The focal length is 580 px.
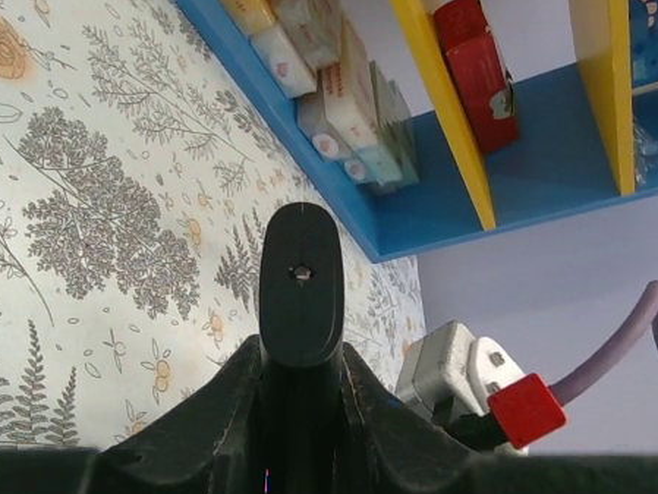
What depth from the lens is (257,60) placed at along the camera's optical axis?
46.9cm

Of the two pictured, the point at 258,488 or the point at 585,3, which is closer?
the point at 258,488

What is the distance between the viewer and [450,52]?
0.506 meters

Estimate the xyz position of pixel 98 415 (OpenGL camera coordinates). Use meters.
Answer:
(-0.100, -0.073, -0.242)

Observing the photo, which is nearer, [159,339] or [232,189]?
[159,339]

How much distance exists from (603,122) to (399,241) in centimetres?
23.3

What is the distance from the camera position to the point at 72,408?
9.06 inches

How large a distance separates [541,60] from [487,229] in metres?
0.346

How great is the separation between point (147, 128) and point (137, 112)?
1.0 cm

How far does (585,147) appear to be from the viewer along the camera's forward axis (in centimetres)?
60.6

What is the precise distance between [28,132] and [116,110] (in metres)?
0.067

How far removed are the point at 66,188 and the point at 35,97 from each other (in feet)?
0.138

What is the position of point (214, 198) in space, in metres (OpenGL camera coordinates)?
(-0.076, 0.032, -0.380)

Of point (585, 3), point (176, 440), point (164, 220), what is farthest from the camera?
point (585, 3)

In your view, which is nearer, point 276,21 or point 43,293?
point 43,293

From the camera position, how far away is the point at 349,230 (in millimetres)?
613

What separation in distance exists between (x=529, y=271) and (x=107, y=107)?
69.8 centimetres

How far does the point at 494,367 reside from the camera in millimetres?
209

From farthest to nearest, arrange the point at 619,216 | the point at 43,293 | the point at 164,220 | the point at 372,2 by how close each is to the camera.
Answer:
1. the point at 619,216
2. the point at 372,2
3. the point at 164,220
4. the point at 43,293

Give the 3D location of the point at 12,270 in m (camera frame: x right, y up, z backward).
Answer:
(-0.125, -0.009, -0.221)

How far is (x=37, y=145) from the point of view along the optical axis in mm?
250

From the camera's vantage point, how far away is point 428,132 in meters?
0.712

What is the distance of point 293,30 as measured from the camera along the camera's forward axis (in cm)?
45.9
